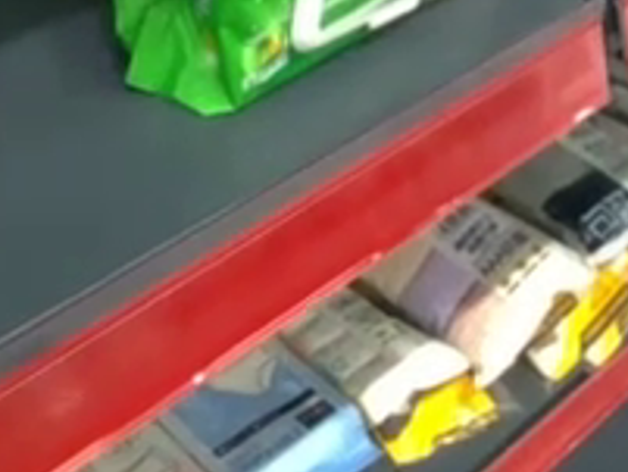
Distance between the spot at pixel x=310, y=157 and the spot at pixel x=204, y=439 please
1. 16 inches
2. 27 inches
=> 1
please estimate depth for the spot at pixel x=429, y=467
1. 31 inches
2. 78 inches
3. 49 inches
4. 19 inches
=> 1
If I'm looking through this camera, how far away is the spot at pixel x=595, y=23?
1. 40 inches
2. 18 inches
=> 2
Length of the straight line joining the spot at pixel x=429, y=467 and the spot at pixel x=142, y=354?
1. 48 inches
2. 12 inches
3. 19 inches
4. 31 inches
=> 3
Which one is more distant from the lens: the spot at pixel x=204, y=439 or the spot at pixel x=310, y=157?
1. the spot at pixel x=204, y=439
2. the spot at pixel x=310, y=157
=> 1
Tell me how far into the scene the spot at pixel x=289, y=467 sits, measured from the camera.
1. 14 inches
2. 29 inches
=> 2
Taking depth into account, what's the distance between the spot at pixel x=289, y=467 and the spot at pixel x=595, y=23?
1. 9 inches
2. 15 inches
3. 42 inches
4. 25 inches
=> 2
